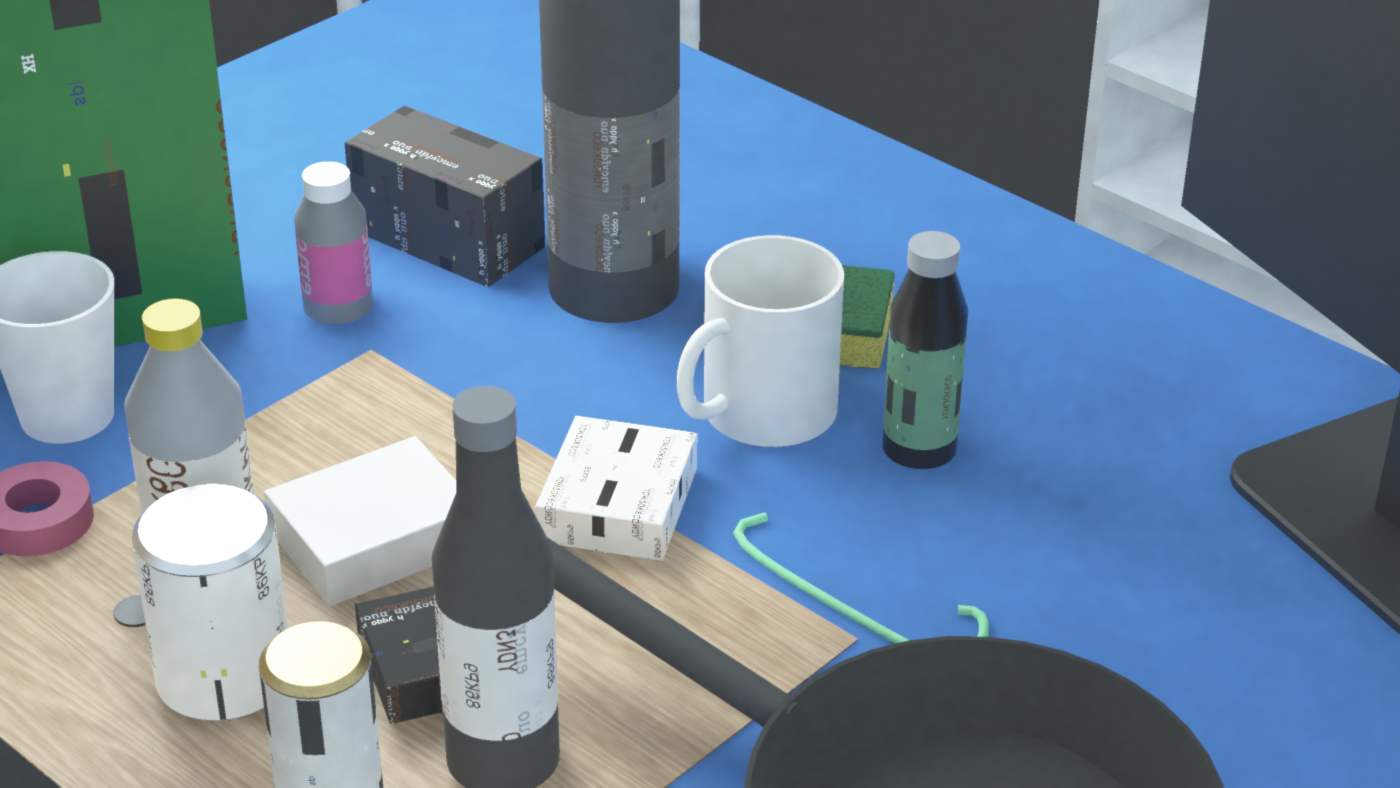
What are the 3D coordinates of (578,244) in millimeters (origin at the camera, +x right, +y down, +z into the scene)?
(-79, -97, 1633)

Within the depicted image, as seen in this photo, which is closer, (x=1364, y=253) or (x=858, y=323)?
(x=1364, y=253)

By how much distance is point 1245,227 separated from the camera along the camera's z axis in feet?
5.161

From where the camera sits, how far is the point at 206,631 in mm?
1311

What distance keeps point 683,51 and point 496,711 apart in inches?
32.04

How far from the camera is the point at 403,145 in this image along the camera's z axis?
5.591 ft

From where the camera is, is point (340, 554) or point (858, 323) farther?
point (858, 323)

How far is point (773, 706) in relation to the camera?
1306 mm

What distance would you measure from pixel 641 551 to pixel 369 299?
1.036 ft

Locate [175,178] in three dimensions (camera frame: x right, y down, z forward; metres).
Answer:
(-0.329, -0.135, 1.583)

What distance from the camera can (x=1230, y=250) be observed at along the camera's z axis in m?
2.630

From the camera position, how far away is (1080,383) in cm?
161.1

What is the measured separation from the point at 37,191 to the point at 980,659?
2.135 ft

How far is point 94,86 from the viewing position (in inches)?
60.13

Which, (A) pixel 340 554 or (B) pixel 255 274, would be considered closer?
(A) pixel 340 554

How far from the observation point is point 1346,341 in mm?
2746

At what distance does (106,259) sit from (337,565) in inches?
12.15
